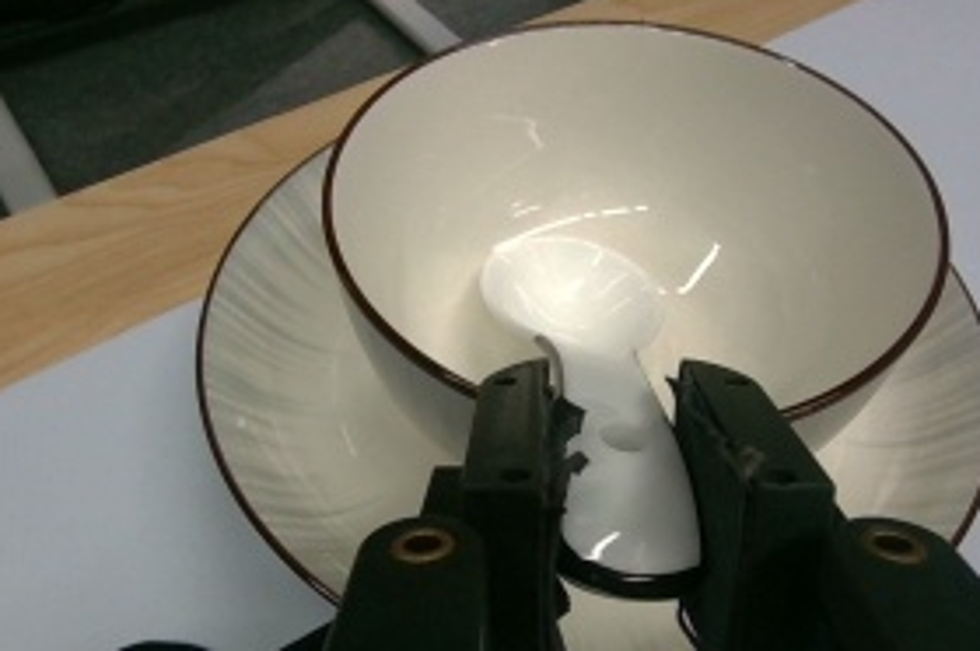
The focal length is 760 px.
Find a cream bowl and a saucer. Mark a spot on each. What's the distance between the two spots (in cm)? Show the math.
Cream bowl: at (649, 141), depth ~ 18.3 cm
Saucer: at (323, 453), depth ~ 17.1 cm
Offset across the image ~ 10.5 cm
Depth offset = 18.3 - 17.1 = 1.2 cm
Total distance = sqrt(offset across the image**2 + depth offset**2) = sqrt(10.5**2 + 1.2**2) = 10.6 cm
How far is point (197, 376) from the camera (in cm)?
15.8
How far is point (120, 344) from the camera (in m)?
0.205
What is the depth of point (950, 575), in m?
0.066
